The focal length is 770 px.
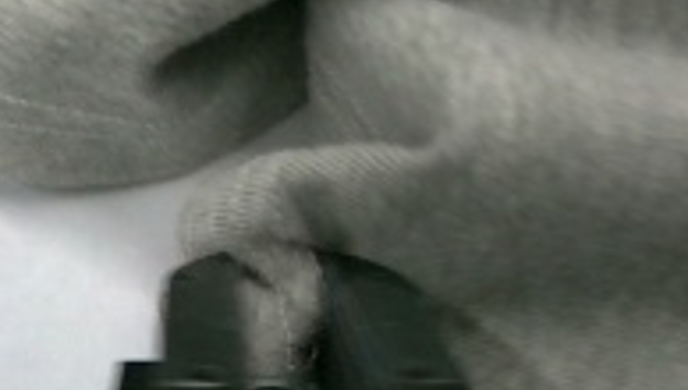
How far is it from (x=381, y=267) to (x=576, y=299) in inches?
0.85

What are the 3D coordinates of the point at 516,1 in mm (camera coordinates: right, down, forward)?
(19, -22, 98)

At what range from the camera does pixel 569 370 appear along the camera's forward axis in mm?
88

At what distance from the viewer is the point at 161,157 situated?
0.118 metres

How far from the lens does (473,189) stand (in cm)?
8.5

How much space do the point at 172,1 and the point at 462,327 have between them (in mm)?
54

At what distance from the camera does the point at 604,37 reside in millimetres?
95

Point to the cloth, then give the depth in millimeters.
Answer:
(611, 111), 84 millimeters

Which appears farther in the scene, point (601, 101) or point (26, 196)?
point (26, 196)

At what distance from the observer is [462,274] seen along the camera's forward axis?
0.090m

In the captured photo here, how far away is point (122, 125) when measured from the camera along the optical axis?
112 mm

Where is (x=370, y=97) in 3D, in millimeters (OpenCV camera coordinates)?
(3, -12, 98)

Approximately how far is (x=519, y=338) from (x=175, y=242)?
6.0 cm

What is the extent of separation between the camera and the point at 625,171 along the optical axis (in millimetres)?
82

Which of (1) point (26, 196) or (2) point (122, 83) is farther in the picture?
(1) point (26, 196)

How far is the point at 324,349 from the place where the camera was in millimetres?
89

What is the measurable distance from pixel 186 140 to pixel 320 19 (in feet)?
0.095

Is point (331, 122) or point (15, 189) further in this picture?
point (15, 189)
